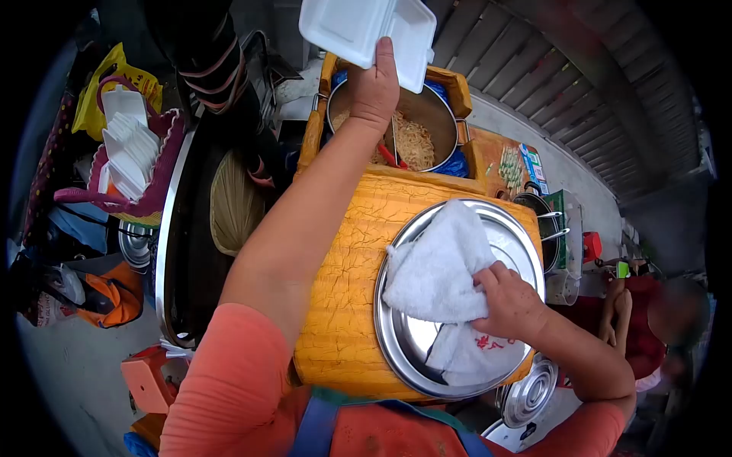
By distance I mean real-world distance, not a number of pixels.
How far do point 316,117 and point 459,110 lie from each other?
1.332 feet

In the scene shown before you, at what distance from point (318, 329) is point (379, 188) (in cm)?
24.3

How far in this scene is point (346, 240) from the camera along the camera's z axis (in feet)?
1.172

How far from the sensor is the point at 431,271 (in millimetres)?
324

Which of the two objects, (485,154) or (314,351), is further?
(485,154)

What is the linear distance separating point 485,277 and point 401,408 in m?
0.215

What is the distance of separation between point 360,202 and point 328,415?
305mm

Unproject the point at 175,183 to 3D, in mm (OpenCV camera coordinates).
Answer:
(-273, -78, 244)

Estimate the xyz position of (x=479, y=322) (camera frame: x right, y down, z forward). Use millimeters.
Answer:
(163, 122, 300)

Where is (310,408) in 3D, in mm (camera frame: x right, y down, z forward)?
(-60, 180, 196)

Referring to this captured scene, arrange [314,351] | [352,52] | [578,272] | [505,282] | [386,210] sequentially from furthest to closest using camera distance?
[578,272] → [386,210] → [314,351] → [505,282] → [352,52]

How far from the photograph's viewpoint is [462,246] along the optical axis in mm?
344

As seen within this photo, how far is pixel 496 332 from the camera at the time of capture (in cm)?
27.2

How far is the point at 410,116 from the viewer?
77.1 cm

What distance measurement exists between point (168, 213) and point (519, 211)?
2.085 feet

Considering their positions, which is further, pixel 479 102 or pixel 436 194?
pixel 479 102

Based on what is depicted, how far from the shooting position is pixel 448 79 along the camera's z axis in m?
0.554

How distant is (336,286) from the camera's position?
34.5cm

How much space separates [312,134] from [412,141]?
0.375m

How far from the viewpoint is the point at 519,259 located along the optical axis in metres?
0.368

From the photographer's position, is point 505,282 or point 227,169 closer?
point 505,282

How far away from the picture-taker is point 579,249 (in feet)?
2.329

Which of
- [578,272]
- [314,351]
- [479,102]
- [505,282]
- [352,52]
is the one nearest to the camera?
[352,52]
